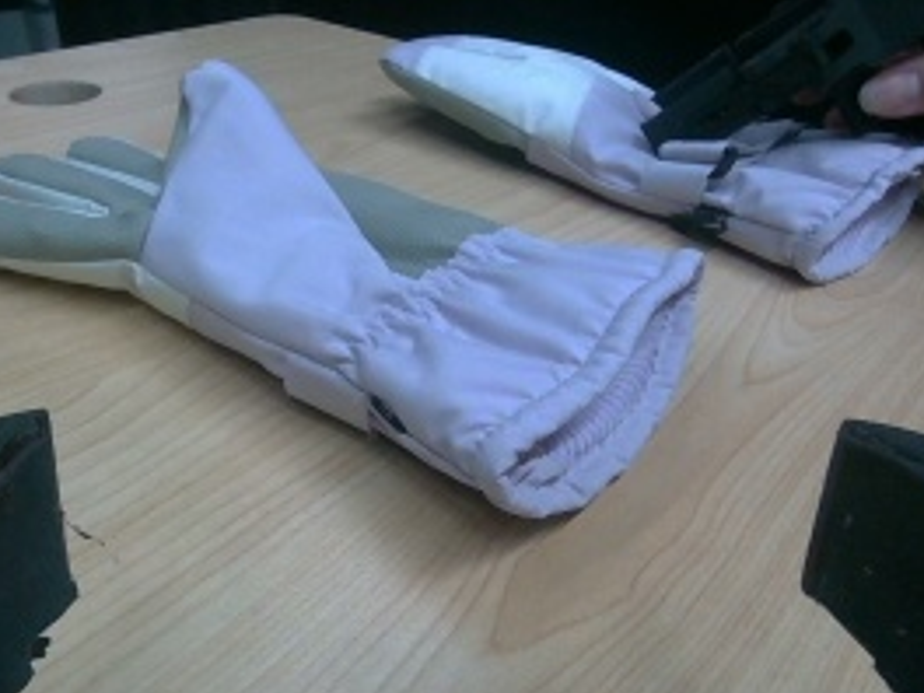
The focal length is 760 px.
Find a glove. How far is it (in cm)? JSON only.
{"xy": [799, 194], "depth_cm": 27.4}
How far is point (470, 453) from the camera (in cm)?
16.0
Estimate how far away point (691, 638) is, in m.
0.15
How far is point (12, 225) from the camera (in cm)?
24.6
